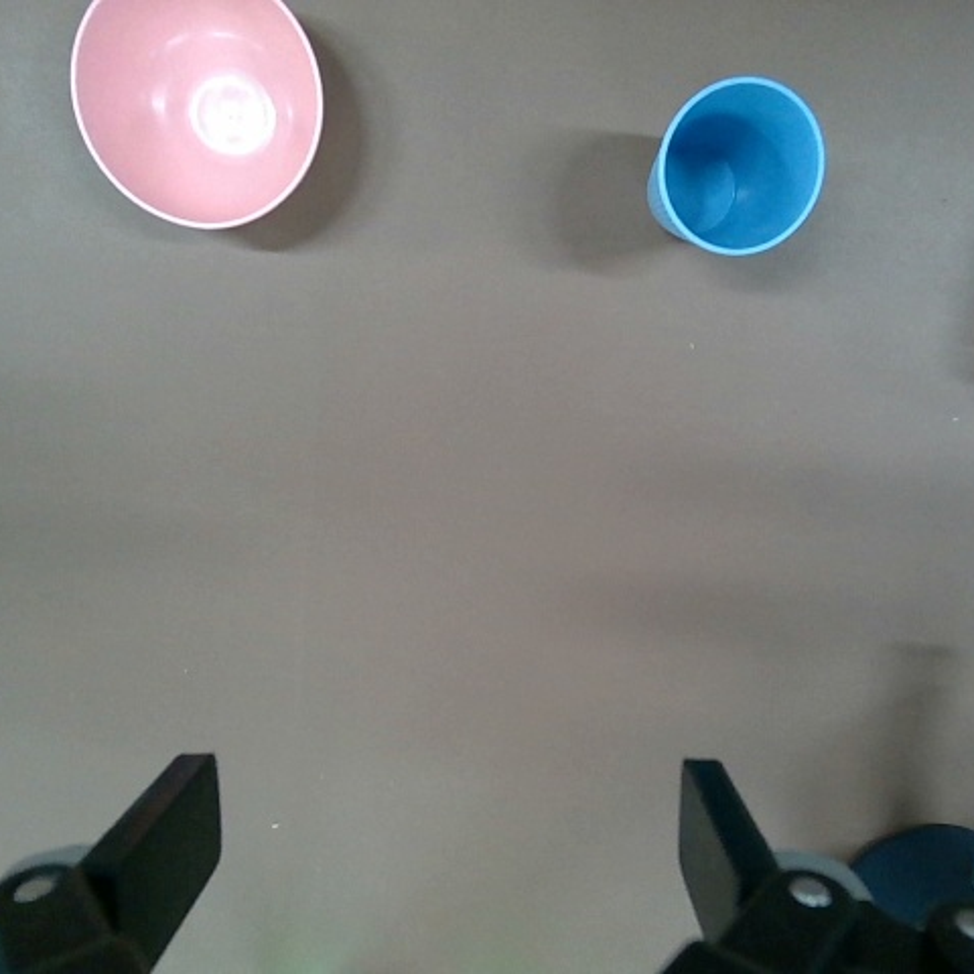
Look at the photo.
Question: Along the gripper's pointing direction, how far is the fingertip plane from the blue cup, in m?
Answer: 0.340 m

Question: The blue cup — how much sideways and how much up or down to line up, in m?
Answer: 0.154 m to the right; 0.220 m up

